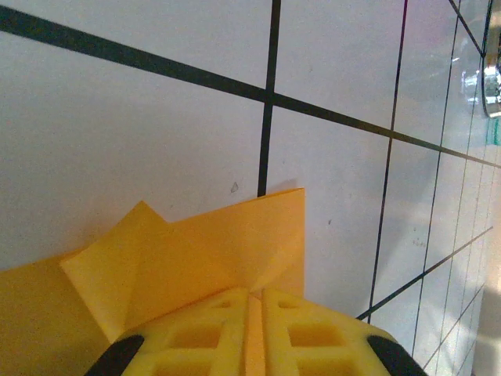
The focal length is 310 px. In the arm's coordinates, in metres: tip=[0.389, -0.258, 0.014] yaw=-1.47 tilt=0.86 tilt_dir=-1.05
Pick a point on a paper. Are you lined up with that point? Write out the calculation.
Paper: pixel (196, 251)
Going straight down, the gripper lands at: (240, 296)
Gap right in the image ≈ -0.018 m
Gap up in the image ≈ 0.021 m
Image right, in the arm's axes = (cos(yaw), sin(yaw)) = (cos(-1.47), sin(-1.47)) = (0.101, -0.995)
Image up, in the arm's axes = (-sin(yaw), cos(yaw)) = (0.995, 0.101)
Move = gap right · image right + gap up · image up = -0.018 · (0.101, -0.995) + 0.021 · (0.995, 0.101) = (0.019, 0.020) m
New position = tip + move = (0.389, -0.258) + (0.019, 0.020) = (0.408, -0.238) m
Length of the move = √(0.019² + 0.020²) = 0.028 m
Lined up (within 0.02 m)? 0.028 ≥ 0.02, so no
